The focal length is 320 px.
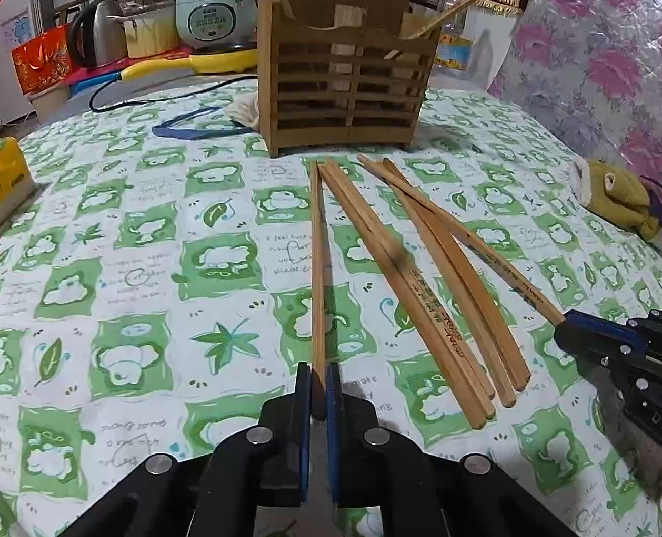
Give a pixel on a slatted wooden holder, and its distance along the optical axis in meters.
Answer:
(348,91), 0.243 meters

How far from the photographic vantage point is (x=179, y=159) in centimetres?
24.2

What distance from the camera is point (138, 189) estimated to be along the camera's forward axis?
21.2 centimetres

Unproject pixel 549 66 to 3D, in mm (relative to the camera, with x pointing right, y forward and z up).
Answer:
(489, 494, 463)

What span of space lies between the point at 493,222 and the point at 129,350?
0.259m

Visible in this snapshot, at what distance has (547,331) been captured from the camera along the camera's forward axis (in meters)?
0.167

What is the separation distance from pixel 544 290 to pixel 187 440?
230mm

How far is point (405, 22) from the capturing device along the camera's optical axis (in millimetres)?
240

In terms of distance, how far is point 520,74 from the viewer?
0.579m

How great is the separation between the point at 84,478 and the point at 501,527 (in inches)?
5.71

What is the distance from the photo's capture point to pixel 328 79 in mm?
228

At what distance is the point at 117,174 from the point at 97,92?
0.357 m

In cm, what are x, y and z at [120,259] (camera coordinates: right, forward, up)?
(-12.5, 16.4, 0.7)

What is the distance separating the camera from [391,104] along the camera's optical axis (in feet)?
0.880

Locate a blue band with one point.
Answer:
(195,125)

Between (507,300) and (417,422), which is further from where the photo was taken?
(507,300)

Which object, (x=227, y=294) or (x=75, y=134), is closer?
(x=227, y=294)

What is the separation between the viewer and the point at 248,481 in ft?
0.185

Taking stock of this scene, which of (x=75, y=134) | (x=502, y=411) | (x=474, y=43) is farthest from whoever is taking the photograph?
(x=474, y=43)

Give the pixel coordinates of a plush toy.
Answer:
(621, 196)
